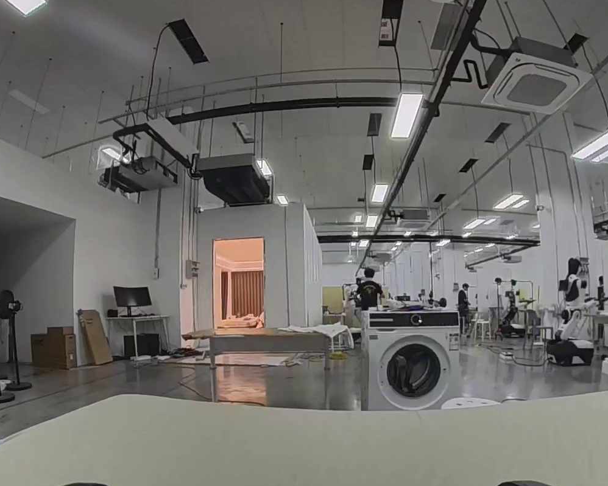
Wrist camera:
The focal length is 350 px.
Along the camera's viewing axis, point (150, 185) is 651 centimetres out.
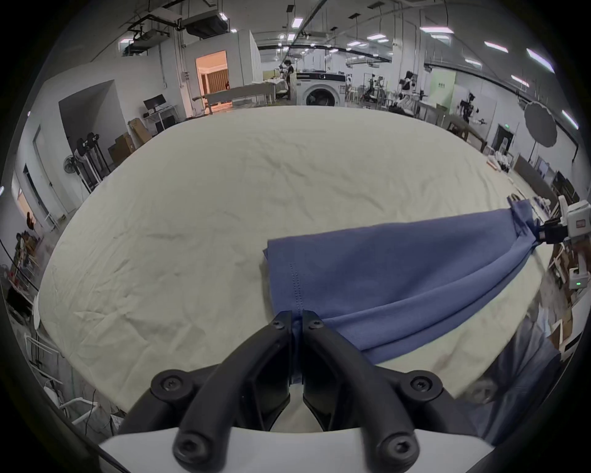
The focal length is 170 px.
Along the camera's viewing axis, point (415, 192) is 23 centimetres out.
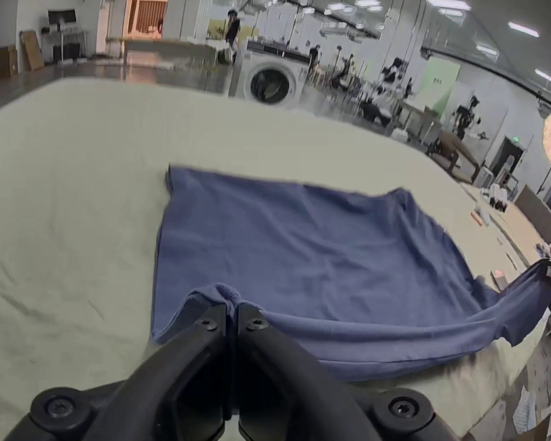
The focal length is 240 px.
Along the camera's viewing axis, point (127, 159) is 39 centimetres out.
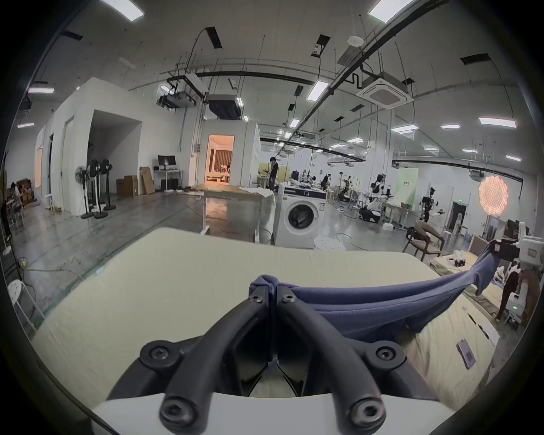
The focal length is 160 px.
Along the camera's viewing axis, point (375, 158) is 595 centimetres out.
